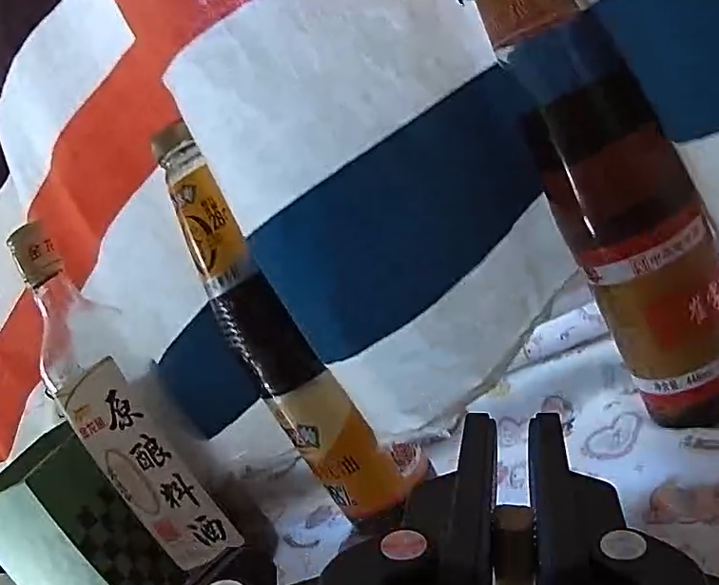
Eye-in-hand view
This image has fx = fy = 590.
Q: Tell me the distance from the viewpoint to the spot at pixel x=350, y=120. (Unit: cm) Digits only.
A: 22.0
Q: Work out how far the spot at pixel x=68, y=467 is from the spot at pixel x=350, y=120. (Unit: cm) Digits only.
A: 29.6
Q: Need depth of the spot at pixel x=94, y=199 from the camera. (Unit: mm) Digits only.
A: 332
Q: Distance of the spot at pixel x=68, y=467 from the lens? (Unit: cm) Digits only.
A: 34.8
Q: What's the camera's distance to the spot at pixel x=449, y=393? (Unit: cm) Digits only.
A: 23.7
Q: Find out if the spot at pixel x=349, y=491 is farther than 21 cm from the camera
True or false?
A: True
